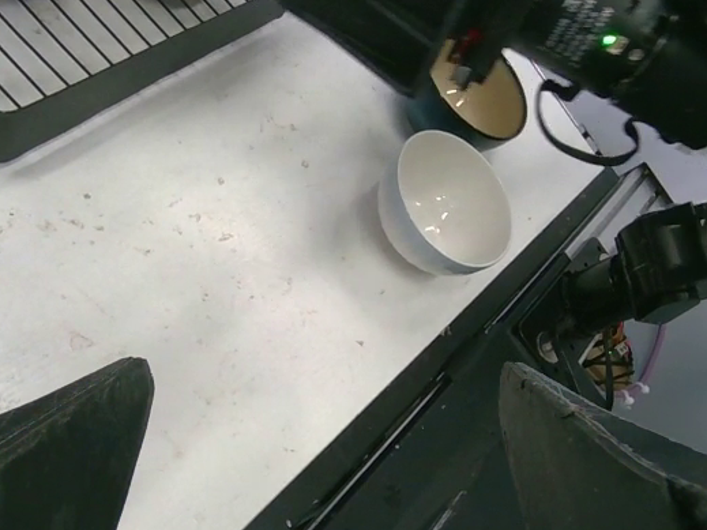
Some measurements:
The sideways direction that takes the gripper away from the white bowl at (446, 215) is left.
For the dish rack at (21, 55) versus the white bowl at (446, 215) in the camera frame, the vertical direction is up.
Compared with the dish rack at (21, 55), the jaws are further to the right in the image.
